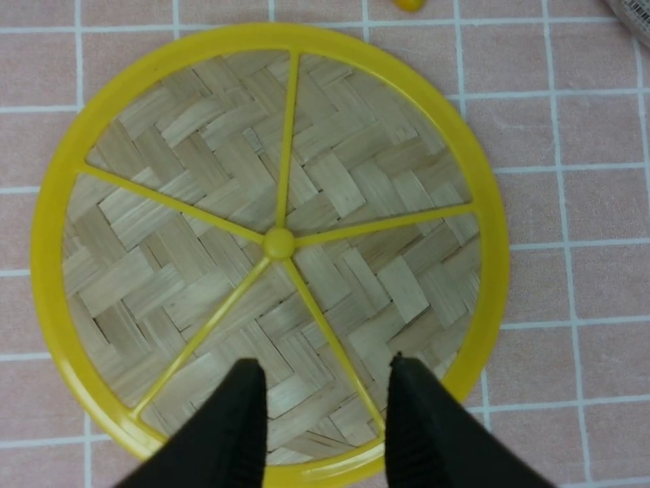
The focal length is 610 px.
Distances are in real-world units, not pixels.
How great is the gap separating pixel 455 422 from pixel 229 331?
0.574ft

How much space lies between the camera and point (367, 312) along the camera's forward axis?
261mm

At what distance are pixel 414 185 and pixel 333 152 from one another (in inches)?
1.54

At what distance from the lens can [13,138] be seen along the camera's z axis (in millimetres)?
275

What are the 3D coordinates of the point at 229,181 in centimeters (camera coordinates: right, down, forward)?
(-4.1, -2.7, 26.3)

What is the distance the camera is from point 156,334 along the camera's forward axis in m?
0.25

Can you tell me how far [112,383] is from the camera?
254mm

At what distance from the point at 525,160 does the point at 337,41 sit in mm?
108

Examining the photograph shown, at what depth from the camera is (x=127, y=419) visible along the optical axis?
252 millimetres

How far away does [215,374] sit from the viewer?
0.25 metres

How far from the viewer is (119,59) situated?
0.28 meters

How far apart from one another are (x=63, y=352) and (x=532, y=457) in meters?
0.22

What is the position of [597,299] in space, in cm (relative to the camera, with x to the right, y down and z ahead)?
(13.2, 2.7, 30.0)

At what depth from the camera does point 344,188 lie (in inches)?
10.52

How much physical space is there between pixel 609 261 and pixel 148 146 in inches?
8.85

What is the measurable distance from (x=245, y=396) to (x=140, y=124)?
0.20 meters

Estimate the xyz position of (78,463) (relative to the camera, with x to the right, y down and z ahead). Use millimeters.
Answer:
(-108, 96, 265)

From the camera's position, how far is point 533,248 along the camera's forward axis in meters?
0.30
